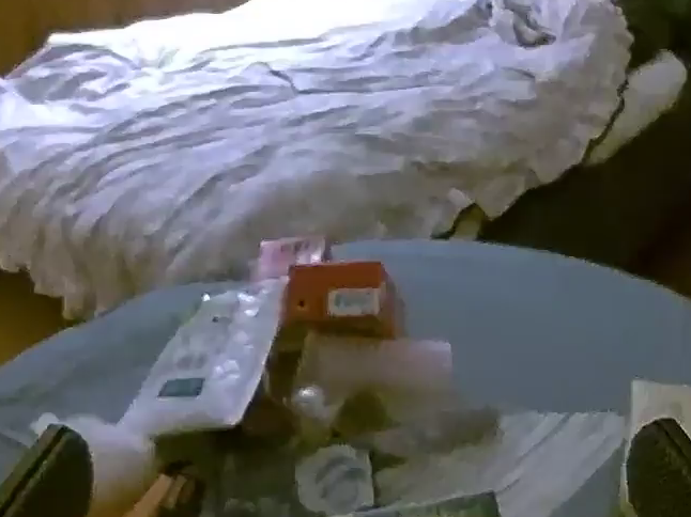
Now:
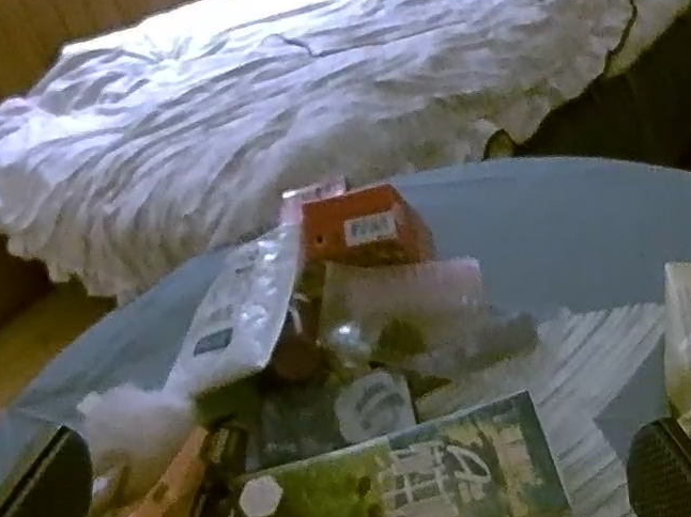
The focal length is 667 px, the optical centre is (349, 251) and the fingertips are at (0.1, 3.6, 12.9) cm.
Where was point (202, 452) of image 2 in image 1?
[162, 500]
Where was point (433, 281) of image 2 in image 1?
[403, 359]
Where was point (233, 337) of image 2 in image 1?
[204, 388]
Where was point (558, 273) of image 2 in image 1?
[525, 371]
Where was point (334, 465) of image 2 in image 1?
out of view
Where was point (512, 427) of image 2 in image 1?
out of view
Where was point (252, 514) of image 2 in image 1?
out of view
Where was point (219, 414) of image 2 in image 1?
[174, 460]
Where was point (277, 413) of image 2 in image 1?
[237, 470]
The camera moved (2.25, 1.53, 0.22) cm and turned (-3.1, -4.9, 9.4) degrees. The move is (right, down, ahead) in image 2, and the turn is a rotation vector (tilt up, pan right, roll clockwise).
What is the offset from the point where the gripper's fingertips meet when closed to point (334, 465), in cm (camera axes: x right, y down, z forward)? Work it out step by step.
In image 1: out of view, so can't triangulate
Depth by eye ≈ 23.5 cm
Right of the camera ≈ -0.6 cm
Down from the camera ≈ 7.8 cm
Offset = (right, down, depth) − fingertips = (-0.6, 7.8, 23.5) − (0.1, 3.6, 12.9) = (-0.7, 4.2, 10.6) cm
Would closing now pinch that exact spot? no
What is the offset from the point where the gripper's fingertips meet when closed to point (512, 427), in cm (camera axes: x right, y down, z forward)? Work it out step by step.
In image 1: out of view, so can't triangulate
Depth by eye ≈ 22.3 cm
Right of the camera ≈ 5.7 cm
Down from the camera ≈ 6.2 cm
Offset = (right, down, depth) − fingertips = (5.7, 6.2, 22.3) − (0.1, 3.6, 12.9) = (5.6, 2.6, 9.4) cm
Would closing now pinch that exact spot? no
